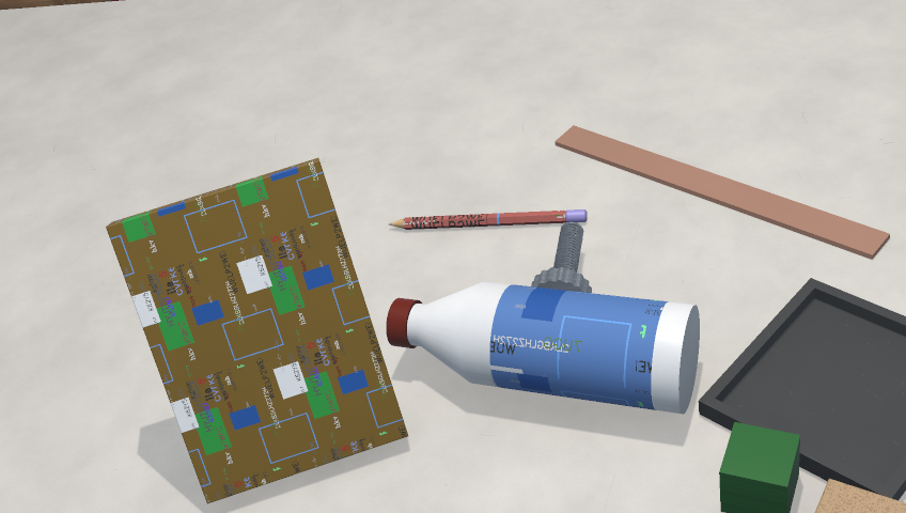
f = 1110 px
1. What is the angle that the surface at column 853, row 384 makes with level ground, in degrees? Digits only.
0
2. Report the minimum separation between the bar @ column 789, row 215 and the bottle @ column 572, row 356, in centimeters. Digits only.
12.8
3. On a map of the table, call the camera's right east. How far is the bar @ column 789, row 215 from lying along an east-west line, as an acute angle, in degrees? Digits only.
42
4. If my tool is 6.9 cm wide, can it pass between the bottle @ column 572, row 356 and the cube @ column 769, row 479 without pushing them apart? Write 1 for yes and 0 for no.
0
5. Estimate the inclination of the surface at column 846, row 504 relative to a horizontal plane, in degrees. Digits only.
0
